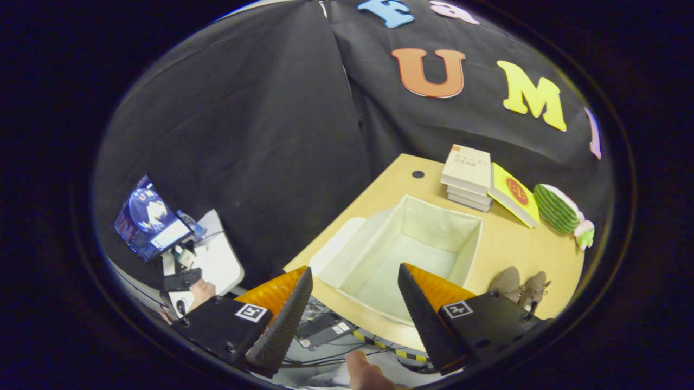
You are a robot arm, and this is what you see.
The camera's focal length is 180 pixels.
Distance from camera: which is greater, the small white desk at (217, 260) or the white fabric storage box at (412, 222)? It's the small white desk.
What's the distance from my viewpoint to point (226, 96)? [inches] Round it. I'd estimate 18 in.
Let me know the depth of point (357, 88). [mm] 783 mm or so.
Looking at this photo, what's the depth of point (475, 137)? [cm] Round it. Its depth is about 62 cm.
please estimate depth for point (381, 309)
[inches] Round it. Looks like 14 in.
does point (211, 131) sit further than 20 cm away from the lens Yes.
